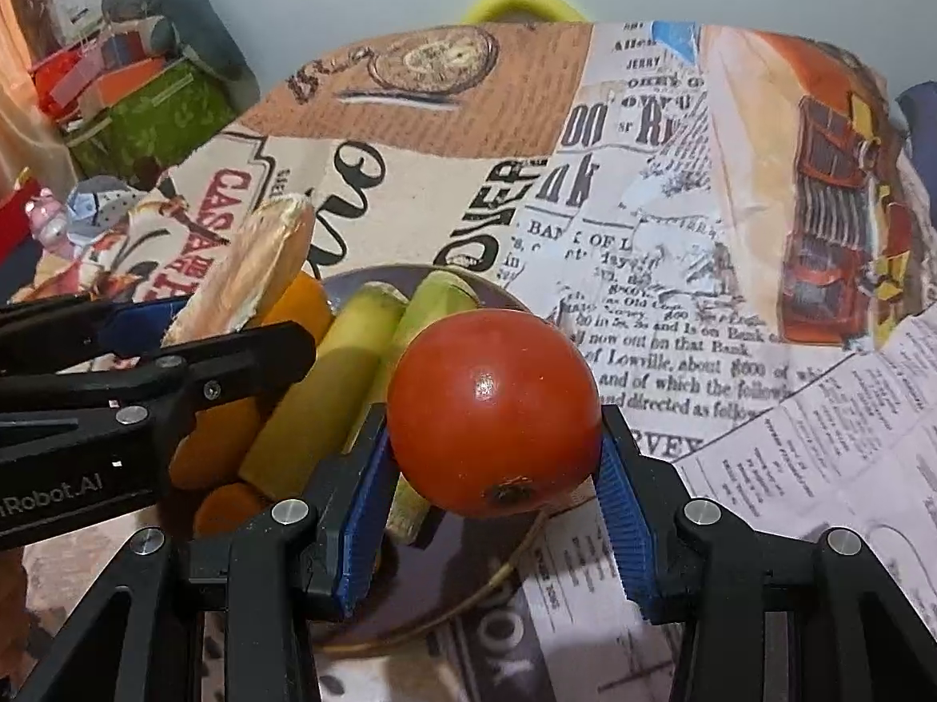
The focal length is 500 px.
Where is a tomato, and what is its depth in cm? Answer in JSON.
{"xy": [494, 416], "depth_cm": 9.7}
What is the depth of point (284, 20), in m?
1.214
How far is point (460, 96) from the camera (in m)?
0.429
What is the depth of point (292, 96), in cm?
45.3
